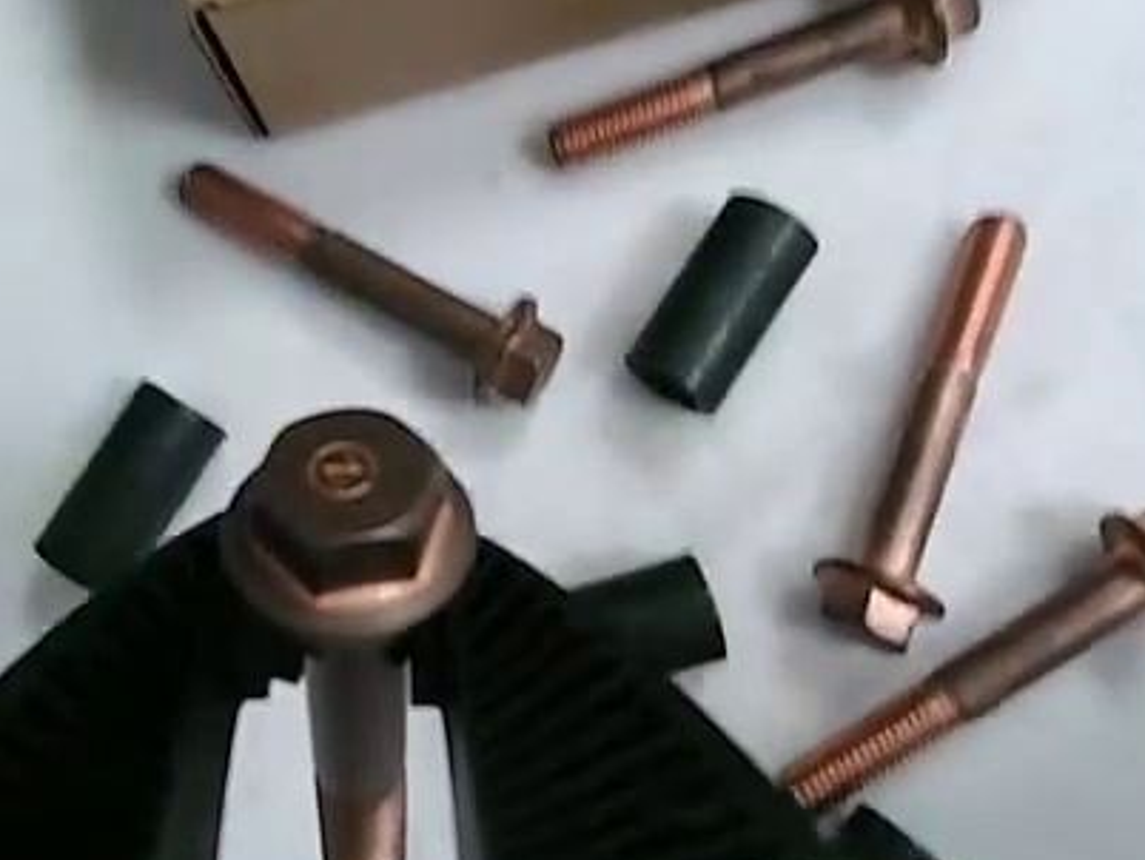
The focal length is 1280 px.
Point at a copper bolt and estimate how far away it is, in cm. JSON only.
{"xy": [872, 593], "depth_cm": 20.3}
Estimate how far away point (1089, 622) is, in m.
0.202
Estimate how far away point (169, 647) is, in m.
0.108
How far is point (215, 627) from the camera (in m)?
0.112
